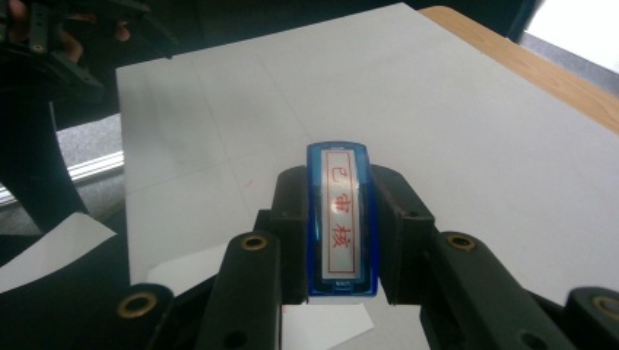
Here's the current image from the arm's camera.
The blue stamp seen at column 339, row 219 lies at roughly 85 millimetres from the camera.
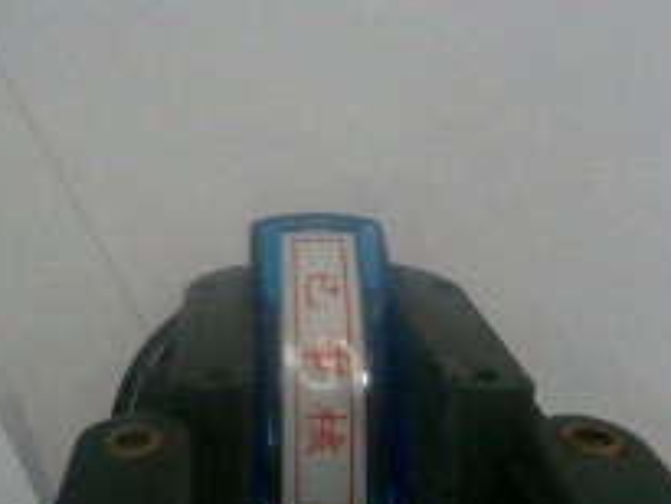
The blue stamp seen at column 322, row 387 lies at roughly 83 millimetres from the camera.
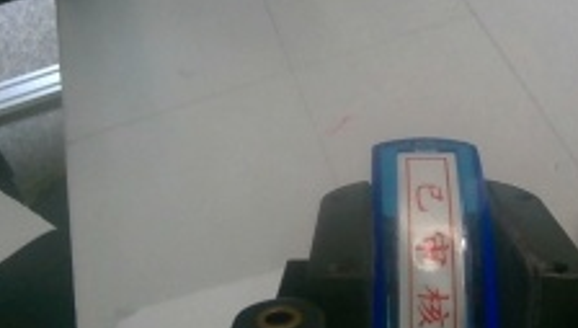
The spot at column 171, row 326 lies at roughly 206 millimetres from the camera.
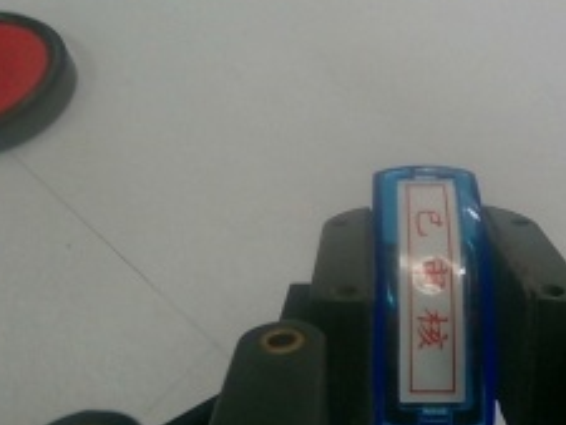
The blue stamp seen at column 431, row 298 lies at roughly 83 millimetres from the camera.
